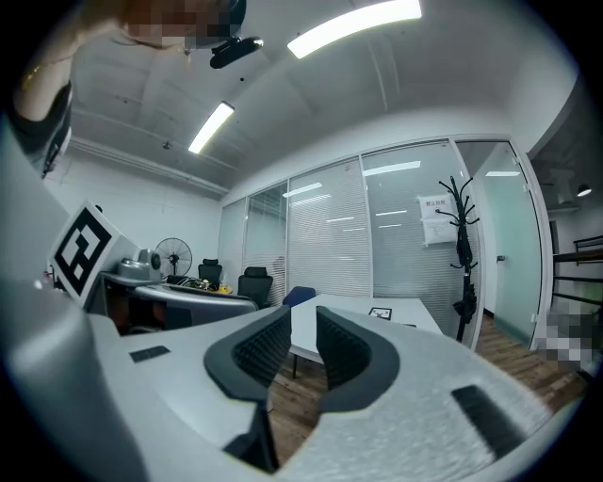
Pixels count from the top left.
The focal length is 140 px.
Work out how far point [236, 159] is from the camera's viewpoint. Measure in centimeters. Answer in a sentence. The camera sees point [236, 159] at a depth of 339.7 cm.
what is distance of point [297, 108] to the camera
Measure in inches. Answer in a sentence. The camera sees point [297, 108] at a depth of 82.0 in.
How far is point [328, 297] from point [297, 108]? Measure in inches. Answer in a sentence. Measured in 3D, the distance from point [328, 297] to point [297, 108] is 120.8 in.
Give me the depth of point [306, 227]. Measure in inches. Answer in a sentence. From the lens, point [306, 227] is about 71.6 in away.
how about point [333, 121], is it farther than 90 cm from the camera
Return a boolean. true
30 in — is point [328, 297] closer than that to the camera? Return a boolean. false
